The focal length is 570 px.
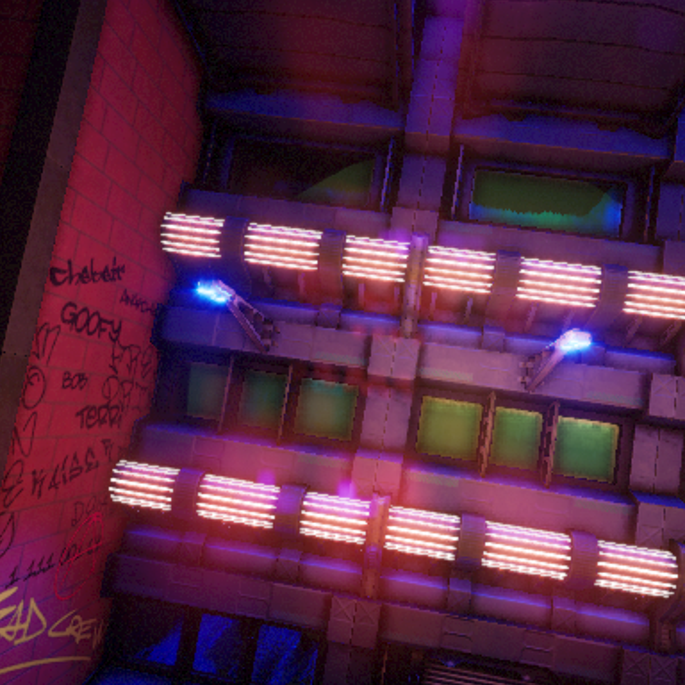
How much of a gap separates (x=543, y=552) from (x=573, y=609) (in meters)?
1.52

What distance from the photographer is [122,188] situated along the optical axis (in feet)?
31.2

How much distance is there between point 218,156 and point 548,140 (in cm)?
661

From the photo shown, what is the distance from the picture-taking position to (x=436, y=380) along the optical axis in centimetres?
1045

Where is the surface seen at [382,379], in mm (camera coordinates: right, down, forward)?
(785, 690, 10538)

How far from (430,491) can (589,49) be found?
7.92 meters

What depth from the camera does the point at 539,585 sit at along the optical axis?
9555mm

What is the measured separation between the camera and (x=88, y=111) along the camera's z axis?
8416mm

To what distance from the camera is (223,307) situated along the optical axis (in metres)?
11.4

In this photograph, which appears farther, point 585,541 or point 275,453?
point 275,453

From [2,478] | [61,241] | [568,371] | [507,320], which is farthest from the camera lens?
[507,320]

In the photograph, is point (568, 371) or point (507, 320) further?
point (507, 320)

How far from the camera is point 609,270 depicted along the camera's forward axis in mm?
9614

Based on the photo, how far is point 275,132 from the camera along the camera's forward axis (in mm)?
11952

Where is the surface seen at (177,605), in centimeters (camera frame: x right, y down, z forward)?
(-309, 502, 1099)

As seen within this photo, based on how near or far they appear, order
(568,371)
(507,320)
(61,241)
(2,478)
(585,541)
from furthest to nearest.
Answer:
(507,320), (568,371), (585,541), (61,241), (2,478)

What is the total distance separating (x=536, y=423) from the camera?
10698 millimetres

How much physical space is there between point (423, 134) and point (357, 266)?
9.70 ft

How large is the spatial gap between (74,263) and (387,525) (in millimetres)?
6390

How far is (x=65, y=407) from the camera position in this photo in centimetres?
881

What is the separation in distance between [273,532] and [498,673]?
4802mm

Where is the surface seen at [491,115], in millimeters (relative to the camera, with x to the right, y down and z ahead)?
(2912, -4371, 10920)
